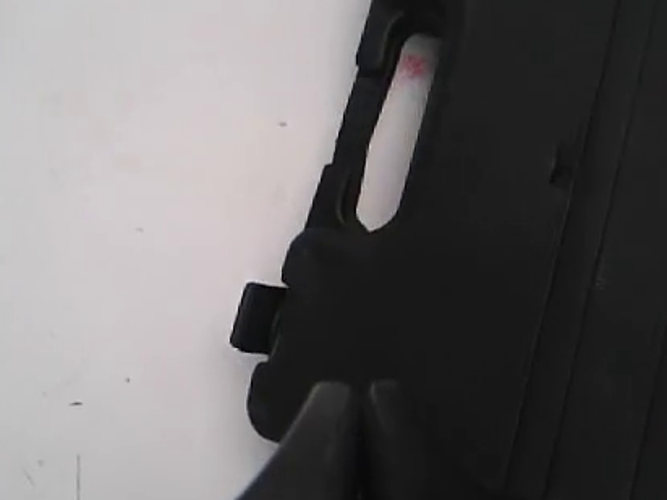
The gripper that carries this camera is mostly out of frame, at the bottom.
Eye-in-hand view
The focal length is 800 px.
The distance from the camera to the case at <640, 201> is 269 mm.
